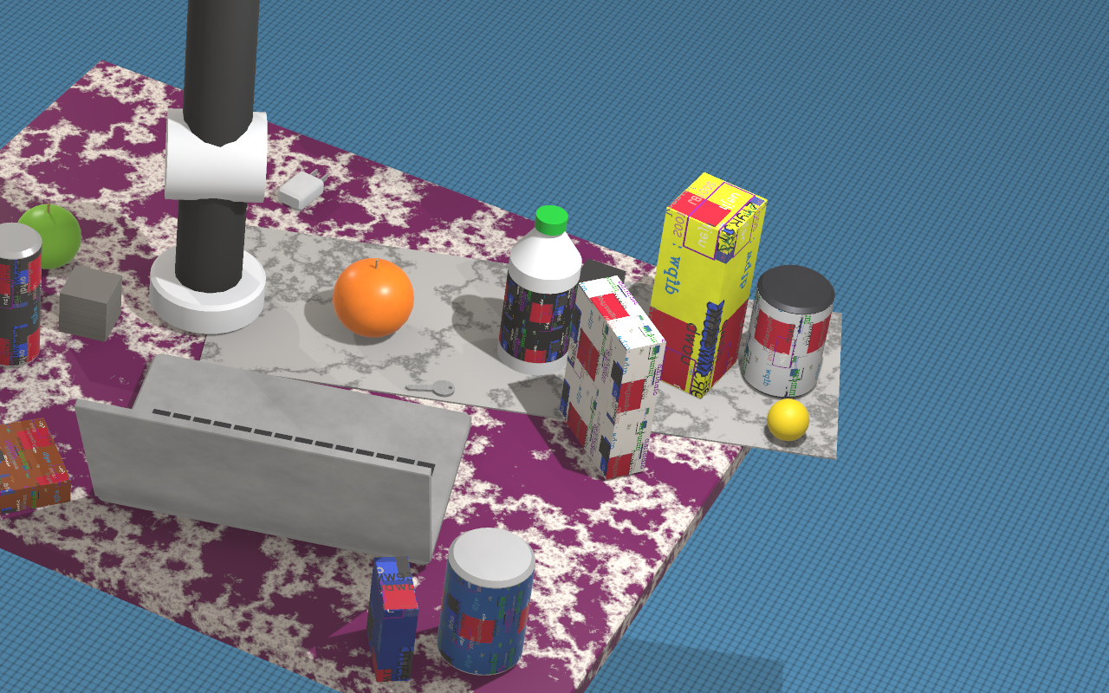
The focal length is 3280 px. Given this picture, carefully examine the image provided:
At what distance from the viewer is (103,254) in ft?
10.462

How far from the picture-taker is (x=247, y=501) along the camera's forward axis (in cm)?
284.5

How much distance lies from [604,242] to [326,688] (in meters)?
1.003

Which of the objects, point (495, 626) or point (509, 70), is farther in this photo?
point (509, 70)

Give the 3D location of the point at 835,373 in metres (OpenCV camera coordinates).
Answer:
(0.272, 0.026, 3.171)

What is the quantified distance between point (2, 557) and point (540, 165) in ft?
3.760

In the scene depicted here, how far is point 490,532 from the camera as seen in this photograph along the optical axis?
2773mm

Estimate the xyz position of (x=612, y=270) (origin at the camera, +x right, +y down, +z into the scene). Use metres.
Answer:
(0.056, -0.074, 3.203)

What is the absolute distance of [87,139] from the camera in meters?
3.334

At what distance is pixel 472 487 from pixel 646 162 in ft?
6.287

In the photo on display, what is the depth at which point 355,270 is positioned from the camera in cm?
310.1

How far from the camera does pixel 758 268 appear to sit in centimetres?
467.1

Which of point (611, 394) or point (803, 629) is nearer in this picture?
point (611, 394)

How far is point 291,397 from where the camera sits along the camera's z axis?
303.4 centimetres

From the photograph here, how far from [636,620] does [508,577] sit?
53.40 inches

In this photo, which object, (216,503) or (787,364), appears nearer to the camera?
(216,503)

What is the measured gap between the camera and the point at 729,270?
9.953 ft
